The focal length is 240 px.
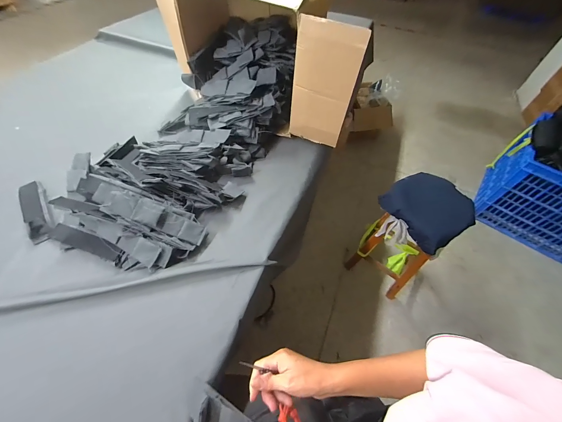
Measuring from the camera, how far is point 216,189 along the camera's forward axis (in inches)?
23.11

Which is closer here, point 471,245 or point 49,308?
point 49,308

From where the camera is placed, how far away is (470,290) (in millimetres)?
1322

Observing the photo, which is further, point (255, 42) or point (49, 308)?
point (255, 42)

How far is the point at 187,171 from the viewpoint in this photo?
0.616 m

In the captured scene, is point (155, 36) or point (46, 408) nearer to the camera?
point (46, 408)

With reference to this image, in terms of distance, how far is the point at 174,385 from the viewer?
404 mm

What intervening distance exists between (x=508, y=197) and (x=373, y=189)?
2.371ft

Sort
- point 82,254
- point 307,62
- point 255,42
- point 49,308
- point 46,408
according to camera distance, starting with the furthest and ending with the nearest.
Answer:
point 255,42 → point 307,62 → point 82,254 → point 49,308 → point 46,408

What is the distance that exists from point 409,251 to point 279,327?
0.766 metres

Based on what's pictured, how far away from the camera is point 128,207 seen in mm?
499

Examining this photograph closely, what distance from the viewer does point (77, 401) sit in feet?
1.287

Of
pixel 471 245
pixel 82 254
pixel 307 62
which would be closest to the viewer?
pixel 82 254

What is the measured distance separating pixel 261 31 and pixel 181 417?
928 millimetres

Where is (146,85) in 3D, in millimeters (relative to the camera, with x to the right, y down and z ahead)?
(-632, -586, 1133)

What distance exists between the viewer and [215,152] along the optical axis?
651 millimetres

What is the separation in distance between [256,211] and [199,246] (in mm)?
162

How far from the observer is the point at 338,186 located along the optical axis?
1746mm

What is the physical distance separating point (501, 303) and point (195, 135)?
1659 mm

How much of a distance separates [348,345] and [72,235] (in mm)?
1173

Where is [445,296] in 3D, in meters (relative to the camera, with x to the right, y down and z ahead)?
(0.907, 0.471, 1.336)

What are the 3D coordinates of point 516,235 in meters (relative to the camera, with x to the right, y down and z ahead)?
(1.410, 0.146, 1.451)

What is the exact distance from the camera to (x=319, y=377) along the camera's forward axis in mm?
328
